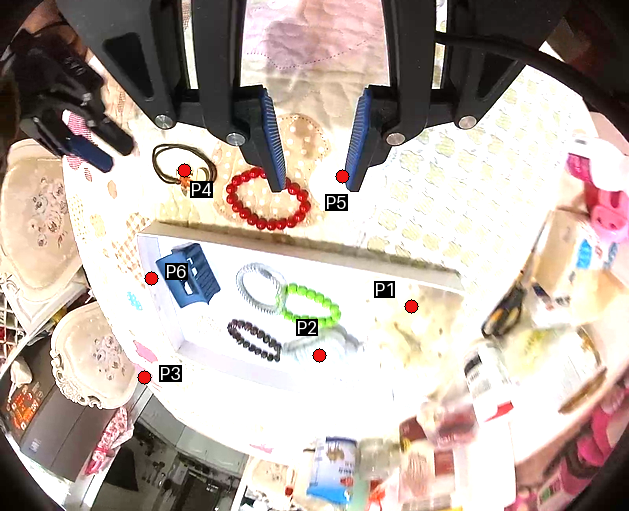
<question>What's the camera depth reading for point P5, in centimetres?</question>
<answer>19 cm</answer>
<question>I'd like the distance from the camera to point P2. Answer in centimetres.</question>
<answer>23 cm</answer>
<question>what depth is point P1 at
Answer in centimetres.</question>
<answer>20 cm</answer>
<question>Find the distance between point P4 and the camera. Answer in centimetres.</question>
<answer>20 cm</answer>
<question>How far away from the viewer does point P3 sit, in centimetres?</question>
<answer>49 cm</answer>
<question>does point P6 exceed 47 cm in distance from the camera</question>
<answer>No</answer>
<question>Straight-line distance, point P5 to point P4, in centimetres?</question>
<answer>15 cm</answer>
